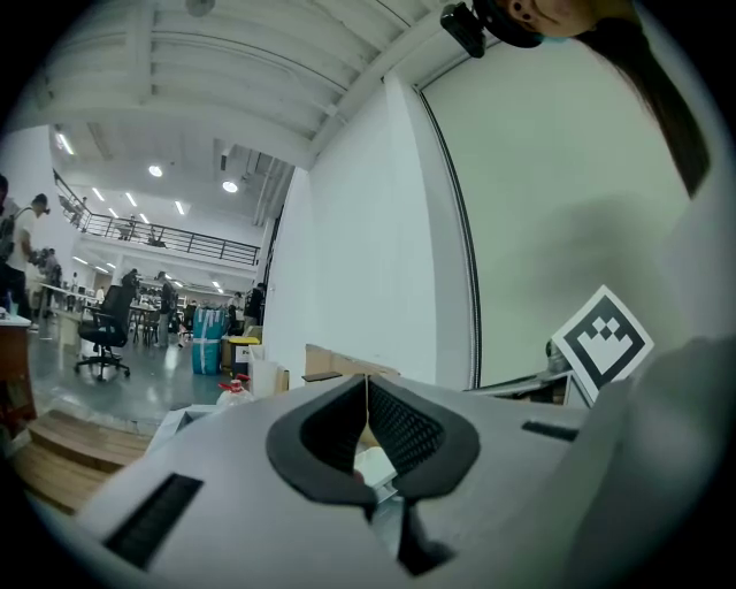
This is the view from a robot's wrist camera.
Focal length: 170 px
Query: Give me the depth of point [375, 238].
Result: about 53.2 cm
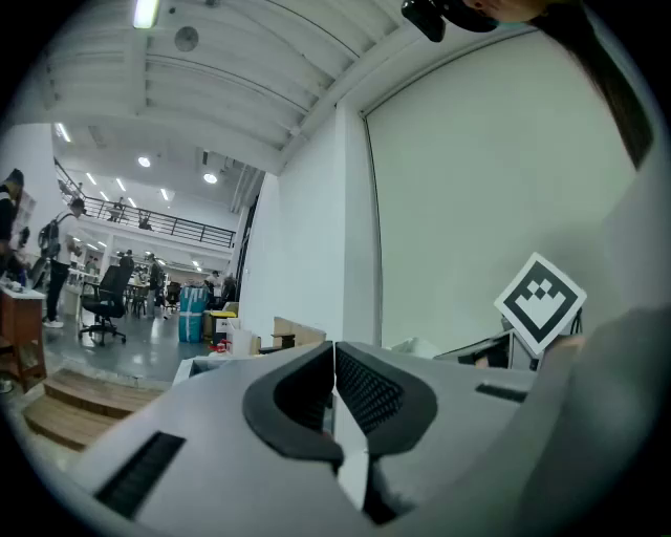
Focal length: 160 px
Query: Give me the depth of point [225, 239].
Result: about 620.3 cm
